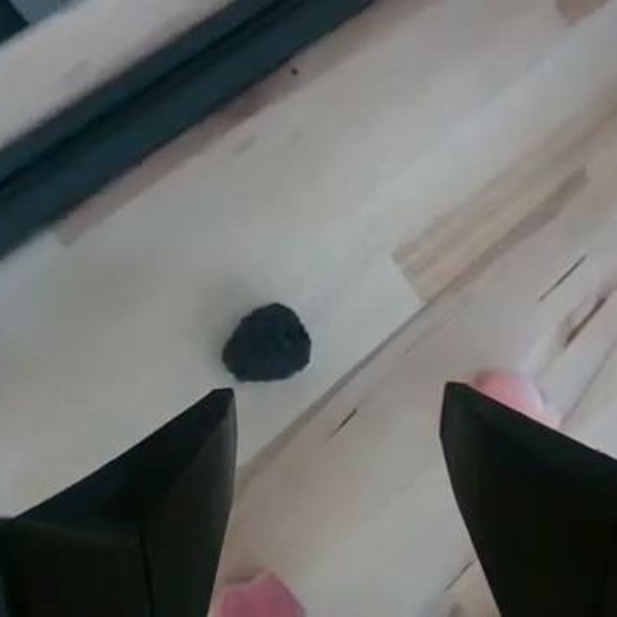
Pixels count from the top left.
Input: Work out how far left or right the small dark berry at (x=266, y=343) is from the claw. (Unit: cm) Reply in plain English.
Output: The TCP must translate sideways to align with the small dark berry at (x=266, y=343), by 1.6cm left.
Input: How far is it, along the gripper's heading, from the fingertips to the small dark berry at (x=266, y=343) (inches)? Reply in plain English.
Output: Measured along the approach axis, the fingertips are short of the small dark berry at (x=266, y=343) by 2.3in.
